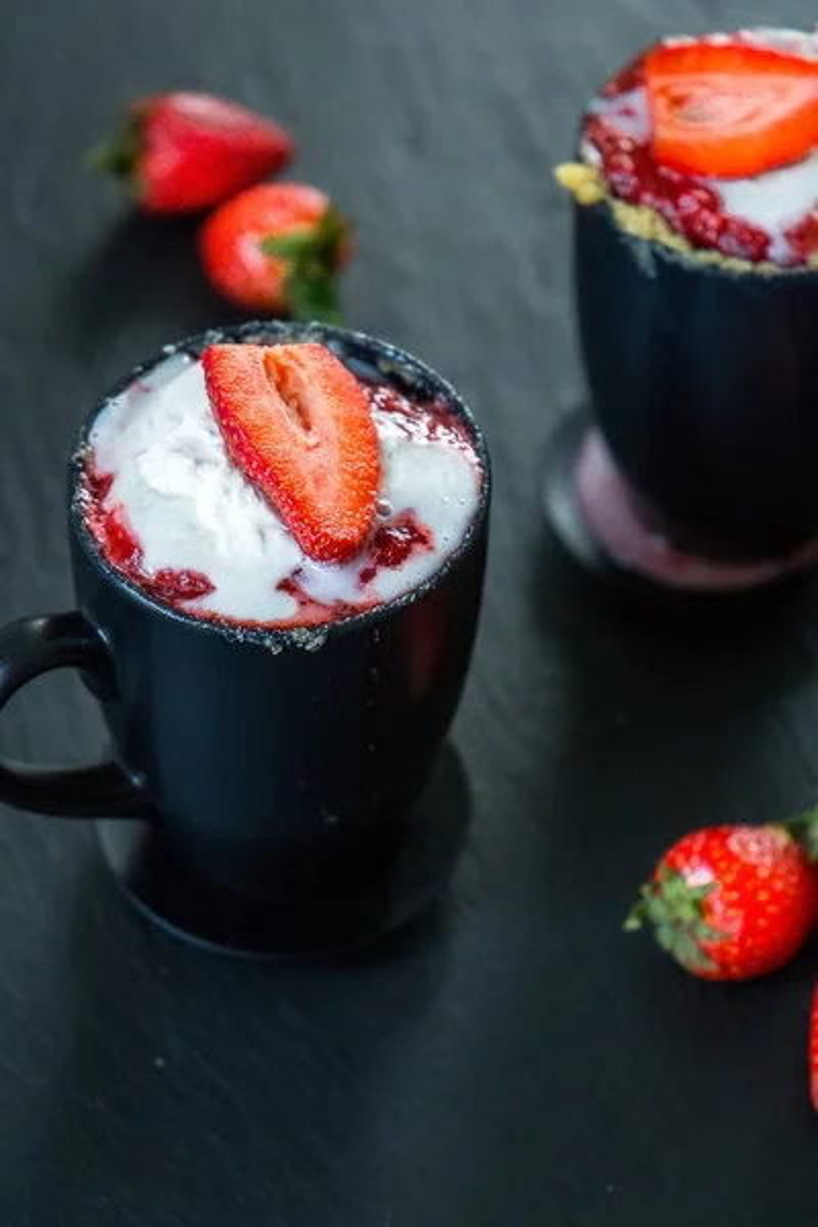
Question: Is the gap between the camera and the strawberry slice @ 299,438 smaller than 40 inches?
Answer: yes

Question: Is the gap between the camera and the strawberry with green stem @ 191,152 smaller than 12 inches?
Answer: no

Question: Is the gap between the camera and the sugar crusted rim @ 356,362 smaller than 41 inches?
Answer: yes

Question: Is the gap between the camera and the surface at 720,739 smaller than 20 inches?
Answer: no

